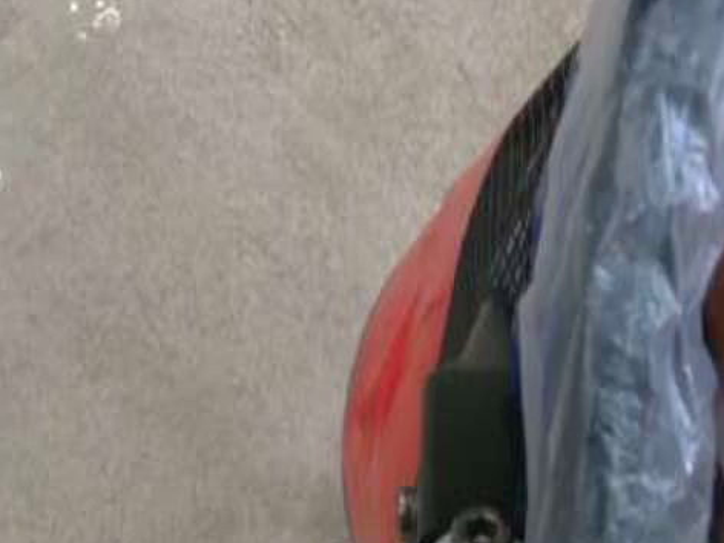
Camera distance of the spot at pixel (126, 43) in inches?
18.0
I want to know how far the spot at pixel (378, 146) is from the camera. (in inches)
19.0
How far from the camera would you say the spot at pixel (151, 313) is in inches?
16.5
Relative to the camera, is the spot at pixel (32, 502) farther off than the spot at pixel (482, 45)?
No.
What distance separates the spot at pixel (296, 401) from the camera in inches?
16.8
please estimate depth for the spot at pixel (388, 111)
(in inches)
19.4
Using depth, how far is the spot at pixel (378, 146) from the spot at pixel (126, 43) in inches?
6.0
